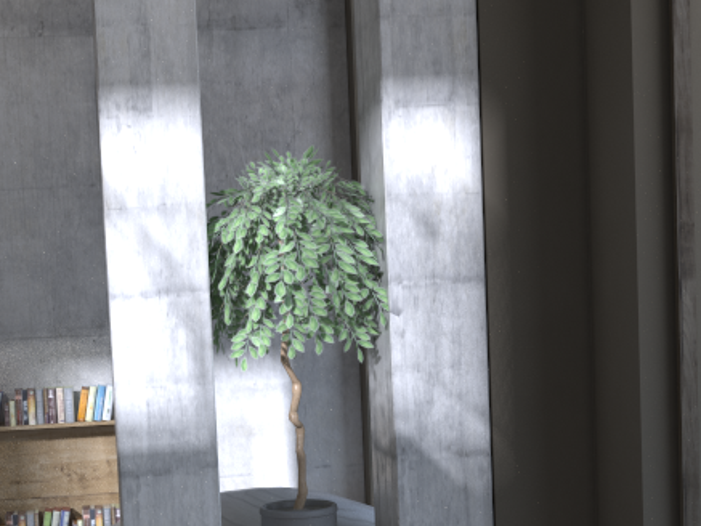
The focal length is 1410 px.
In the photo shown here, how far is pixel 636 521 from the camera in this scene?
5.56m

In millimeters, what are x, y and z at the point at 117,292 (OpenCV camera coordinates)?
(-937, 119, 5624)

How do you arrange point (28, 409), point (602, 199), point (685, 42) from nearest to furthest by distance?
point (685, 42)
point (602, 199)
point (28, 409)

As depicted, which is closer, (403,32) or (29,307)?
(403,32)

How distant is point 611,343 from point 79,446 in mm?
4294

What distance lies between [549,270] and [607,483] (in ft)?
3.00

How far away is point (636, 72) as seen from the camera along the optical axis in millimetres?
5498

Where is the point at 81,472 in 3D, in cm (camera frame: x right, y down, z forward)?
(-174, 135, 891)

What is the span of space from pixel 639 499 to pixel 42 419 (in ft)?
14.2

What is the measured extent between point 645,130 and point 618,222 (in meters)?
0.38

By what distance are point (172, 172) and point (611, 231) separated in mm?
1769

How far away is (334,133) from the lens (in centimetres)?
926

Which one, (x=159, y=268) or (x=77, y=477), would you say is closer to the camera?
(x=159, y=268)

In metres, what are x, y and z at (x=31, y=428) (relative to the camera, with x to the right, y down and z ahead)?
(-1.98, 1.03, 8.57)

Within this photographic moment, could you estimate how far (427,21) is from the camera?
5869mm

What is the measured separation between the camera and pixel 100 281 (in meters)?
8.96

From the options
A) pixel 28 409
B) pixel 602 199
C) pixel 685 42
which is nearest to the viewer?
pixel 685 42

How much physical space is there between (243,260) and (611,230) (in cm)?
151

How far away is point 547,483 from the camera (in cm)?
594

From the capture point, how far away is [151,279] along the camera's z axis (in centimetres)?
565

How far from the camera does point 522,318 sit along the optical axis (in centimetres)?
593

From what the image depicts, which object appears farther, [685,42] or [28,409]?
[28,409]

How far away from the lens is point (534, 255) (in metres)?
5.94
